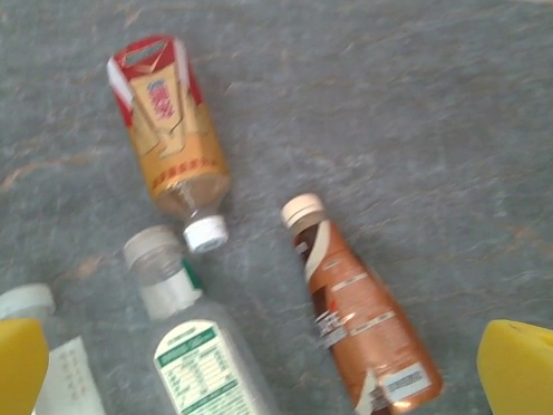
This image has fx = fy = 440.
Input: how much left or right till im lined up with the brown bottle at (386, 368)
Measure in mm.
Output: 77 mm to the right
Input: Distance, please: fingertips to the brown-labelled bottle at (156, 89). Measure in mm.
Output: roughly 288 mm
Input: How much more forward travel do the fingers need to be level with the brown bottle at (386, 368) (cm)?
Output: roughly 11.9 cm
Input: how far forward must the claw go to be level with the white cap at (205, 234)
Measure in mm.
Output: roughly 200 mm
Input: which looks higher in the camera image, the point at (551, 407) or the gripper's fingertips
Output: the gripper's fingertips
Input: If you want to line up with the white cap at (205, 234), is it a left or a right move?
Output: left
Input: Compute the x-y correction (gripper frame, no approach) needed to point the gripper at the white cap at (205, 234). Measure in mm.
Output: 41 mm to the left; 106 mm down
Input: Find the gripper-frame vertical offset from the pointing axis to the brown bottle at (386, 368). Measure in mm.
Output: 150 mm down
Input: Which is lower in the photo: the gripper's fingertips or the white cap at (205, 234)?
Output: the gripper's fingertips
